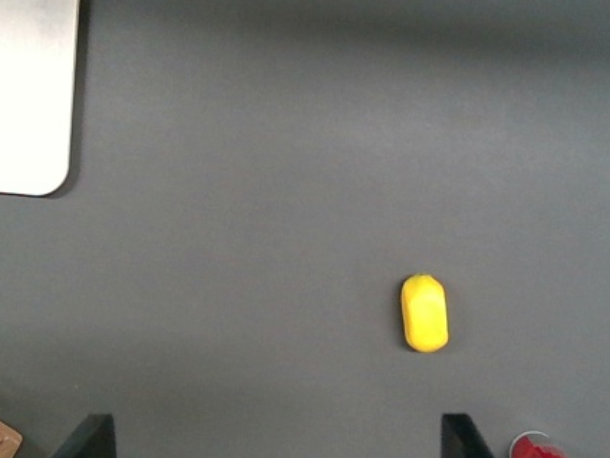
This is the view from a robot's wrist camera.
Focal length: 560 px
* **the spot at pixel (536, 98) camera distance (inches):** 23.5
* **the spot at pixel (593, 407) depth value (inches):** 24.2
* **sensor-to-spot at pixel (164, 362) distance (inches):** 24.4
